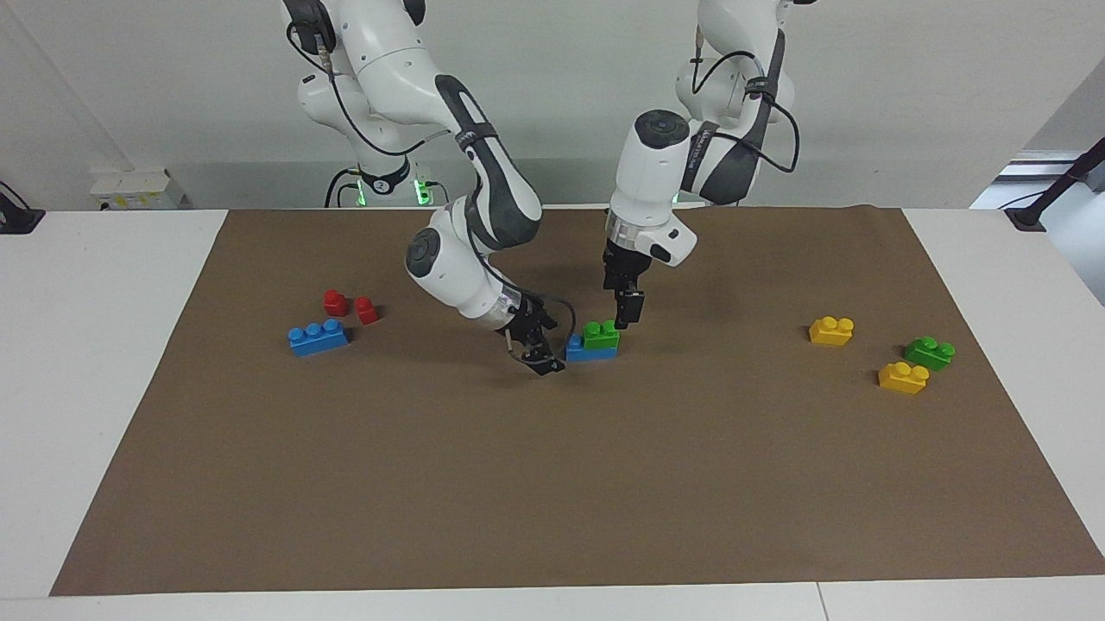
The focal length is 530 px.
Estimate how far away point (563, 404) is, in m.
0.95
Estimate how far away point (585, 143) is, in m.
1.86
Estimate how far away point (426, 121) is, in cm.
75.8
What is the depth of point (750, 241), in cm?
118.1
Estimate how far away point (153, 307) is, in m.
1.06
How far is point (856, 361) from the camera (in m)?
1.02
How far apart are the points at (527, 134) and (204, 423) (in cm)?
131.9
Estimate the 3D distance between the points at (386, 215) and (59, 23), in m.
1.14
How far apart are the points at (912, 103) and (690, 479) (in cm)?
165.6
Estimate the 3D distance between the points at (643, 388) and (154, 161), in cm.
188.5
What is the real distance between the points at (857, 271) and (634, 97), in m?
0.93
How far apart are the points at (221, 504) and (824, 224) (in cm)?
131.5
